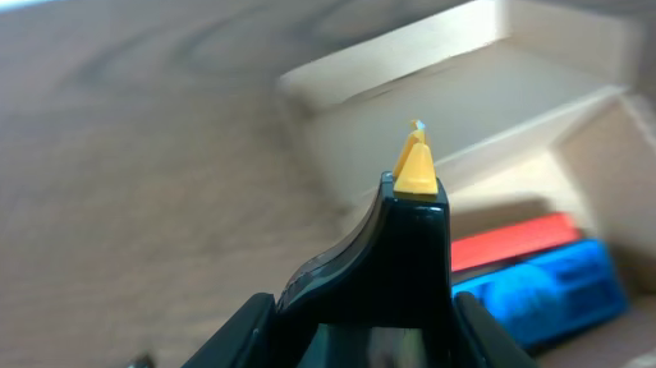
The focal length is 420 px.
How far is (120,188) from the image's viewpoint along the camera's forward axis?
14.07 inches

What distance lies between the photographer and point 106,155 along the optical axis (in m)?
0.367

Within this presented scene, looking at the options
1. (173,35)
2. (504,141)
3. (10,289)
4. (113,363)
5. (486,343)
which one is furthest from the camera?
(173,35)

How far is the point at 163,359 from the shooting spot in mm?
319

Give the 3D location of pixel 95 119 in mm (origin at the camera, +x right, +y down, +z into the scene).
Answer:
(-205, -57, 377)

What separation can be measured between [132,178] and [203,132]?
0.230 feet

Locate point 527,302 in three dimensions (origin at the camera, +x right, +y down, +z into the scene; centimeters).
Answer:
(13.8, 8.2, 28.0)

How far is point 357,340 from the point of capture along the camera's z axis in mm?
82

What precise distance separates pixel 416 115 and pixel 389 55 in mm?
58

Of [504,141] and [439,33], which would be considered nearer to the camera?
[504,141]

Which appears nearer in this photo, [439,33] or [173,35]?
[439,33]

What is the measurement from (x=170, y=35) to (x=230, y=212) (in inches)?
7.25

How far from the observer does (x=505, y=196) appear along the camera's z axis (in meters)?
0.328

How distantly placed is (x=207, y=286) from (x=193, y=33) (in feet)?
0.760

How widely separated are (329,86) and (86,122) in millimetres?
217

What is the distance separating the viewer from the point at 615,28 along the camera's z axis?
362 millimetres

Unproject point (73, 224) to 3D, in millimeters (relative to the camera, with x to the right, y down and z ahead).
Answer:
(-207, 33, 352)

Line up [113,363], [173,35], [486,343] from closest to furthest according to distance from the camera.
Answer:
[486,343], [113,363], [173,35]

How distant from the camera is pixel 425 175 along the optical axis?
0.251ft

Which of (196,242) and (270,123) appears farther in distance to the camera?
(270,123)

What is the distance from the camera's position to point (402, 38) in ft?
1.142

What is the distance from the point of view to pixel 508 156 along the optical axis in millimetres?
298
